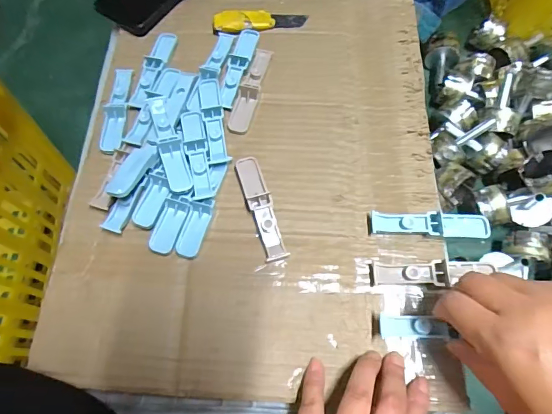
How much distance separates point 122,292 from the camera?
318 millimetres

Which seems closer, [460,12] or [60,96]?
[60,96]

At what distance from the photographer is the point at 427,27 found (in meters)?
0.59

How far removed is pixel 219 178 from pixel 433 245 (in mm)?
196

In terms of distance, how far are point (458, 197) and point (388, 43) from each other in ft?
1.14

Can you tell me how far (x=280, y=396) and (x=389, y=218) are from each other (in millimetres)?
171

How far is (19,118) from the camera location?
1.335 feet

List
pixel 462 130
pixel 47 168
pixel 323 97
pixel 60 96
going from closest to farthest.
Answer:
pixel 323 97, pixel 47 168, pixel 462 130, pixel 60 96

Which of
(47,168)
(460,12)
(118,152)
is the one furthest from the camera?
(460,12)

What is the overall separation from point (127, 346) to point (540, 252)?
0.58 metres

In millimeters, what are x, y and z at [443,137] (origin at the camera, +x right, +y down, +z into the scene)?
(276, -114, 652)

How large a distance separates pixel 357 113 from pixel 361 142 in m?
0.03

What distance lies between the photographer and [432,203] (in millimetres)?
358

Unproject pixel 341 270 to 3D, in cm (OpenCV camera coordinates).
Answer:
(5.5, 5.3, 32.8)

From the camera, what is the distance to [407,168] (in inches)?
14.60

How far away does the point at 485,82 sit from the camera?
2.349ft

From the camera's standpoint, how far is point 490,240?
644 mm

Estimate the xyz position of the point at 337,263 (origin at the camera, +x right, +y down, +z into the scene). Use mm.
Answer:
(52, 48, 330)

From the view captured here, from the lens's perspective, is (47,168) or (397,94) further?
(47,168)

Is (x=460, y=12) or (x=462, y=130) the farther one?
(x=460, y=12)

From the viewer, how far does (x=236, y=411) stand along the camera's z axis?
0.30m

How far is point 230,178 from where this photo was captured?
0.36m

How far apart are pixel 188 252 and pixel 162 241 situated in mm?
24
